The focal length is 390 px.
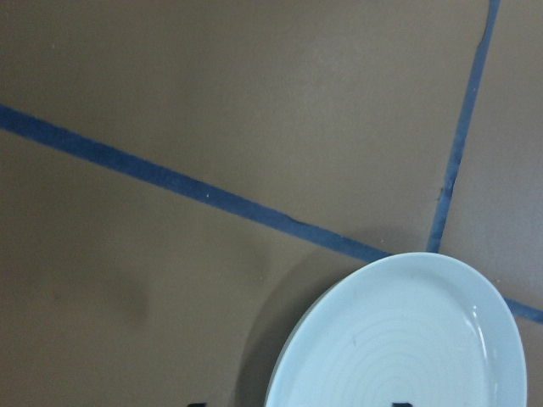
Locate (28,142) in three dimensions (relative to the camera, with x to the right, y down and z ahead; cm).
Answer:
(-10.6, -2.8, 17.2)

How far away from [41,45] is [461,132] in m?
0.246

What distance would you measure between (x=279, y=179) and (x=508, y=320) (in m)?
0.177

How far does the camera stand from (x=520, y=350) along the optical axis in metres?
0.256

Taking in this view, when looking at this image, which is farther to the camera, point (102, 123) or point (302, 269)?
point (302, 269)

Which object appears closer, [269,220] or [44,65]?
[44,65]

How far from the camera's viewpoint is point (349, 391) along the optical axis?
228 millimetres

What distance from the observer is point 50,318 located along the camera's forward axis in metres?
0.174

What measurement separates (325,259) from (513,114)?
0.593 ft

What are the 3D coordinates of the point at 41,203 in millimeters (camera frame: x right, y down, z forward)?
(-101, -1, 173)

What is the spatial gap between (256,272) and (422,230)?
0.114 metres

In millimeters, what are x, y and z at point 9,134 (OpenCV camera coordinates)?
(-113, -31, 169)

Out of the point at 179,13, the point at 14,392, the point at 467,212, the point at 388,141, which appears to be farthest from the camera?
the point at 467,212

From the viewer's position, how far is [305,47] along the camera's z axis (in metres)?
0.221

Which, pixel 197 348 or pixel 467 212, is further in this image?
pixel 467 212

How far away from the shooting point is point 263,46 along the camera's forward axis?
0.212 metres

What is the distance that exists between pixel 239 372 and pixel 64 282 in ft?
0.316

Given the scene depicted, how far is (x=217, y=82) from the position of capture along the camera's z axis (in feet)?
0.664

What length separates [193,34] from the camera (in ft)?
0.649

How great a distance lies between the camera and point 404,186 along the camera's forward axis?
24.5cm

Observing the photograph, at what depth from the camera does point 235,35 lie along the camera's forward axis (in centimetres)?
20.6

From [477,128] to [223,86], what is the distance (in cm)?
17.7

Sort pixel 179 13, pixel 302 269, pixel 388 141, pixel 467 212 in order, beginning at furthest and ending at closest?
1. pixel 467 212
2. pixel 388 141
3. pixel 302 269
4. pixel 179 13
